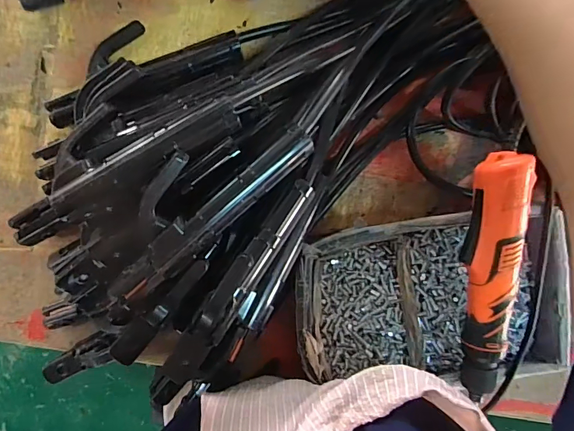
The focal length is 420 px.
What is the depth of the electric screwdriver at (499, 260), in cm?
38.2
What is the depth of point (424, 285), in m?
0.398
